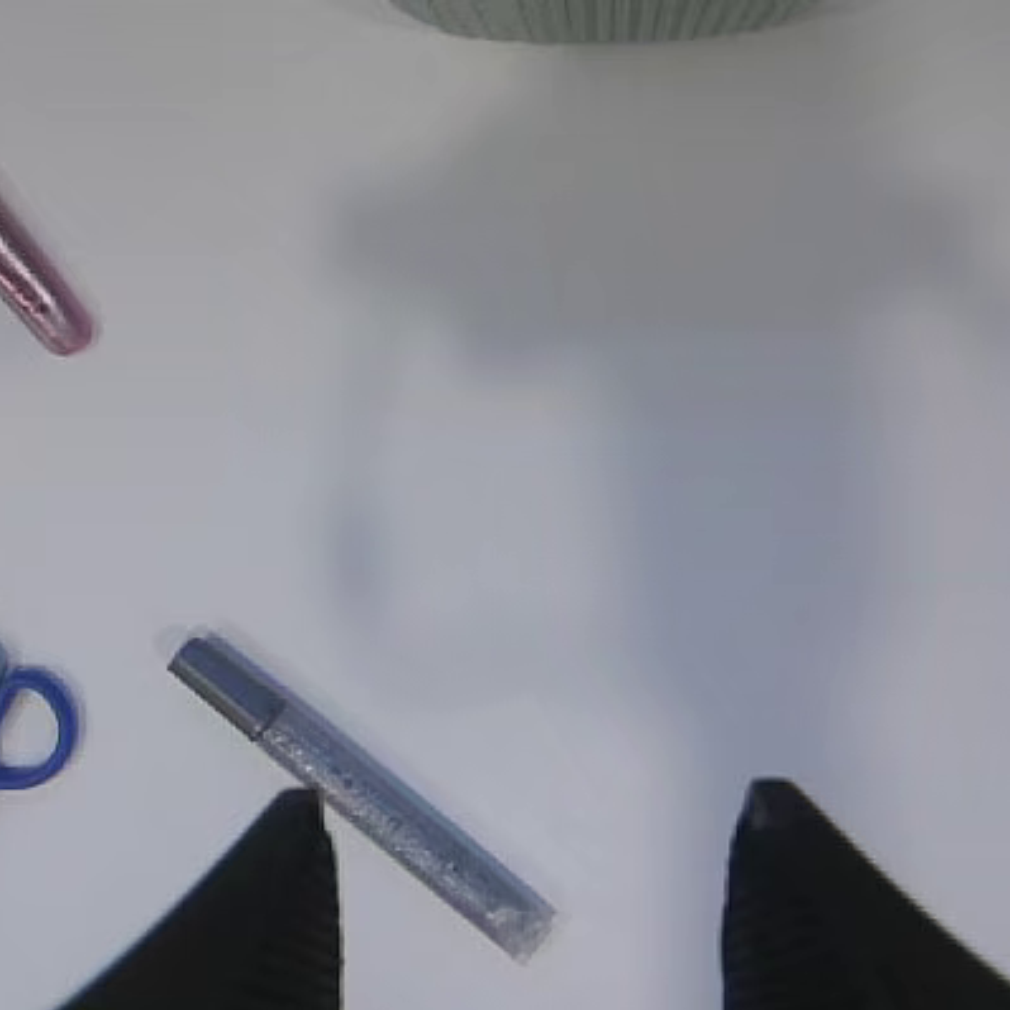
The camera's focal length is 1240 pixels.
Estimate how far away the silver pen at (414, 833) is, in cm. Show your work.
Actual size: about 13.0 cm
Edges: (186, 646), (544, 940)
Size in pixels = sqrt((544 - 186)^2 + (940 - 646)^2) = 463 px
Distance from the camera = focal length * actual size / size in pixels = 1240 * 13.0 / 463 = 34.8 cm
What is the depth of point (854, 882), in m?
0.097
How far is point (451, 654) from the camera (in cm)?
35.4
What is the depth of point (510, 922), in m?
0.347
